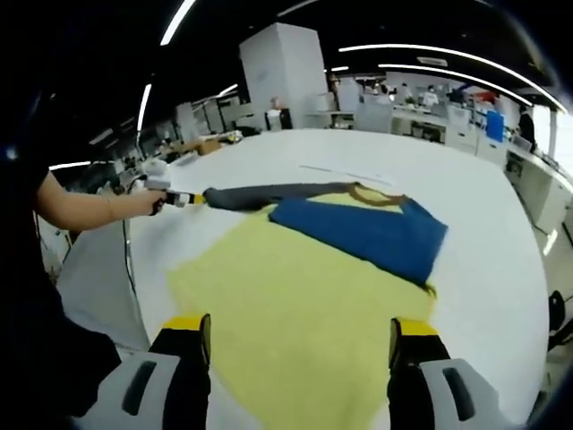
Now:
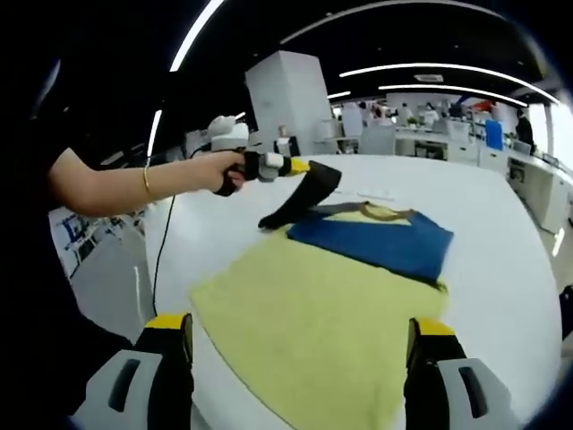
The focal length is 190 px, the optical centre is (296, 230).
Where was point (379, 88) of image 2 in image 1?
[379, 65]
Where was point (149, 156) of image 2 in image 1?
[139, 130]
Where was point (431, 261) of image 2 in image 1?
[421, 257]
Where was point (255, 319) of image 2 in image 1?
[233, 312]
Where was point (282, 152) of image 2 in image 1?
[272, 125]
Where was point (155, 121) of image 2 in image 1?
[144, 95]
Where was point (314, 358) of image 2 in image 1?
[291, 358]
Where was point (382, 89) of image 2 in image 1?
[382, 67]
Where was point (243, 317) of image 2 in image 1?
[220, 309]
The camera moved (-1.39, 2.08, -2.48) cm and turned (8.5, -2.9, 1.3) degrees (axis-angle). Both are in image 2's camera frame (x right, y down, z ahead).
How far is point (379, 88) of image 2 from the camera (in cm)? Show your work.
In image 1: (379, 65)
Lens distortion: too large to triangulate
Depth ≈ 489.6 cm
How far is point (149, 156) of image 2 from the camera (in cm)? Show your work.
In image 1: (139, 130)
Lens distortion: too large to triangulate
Depth ≈ 404.3 cm
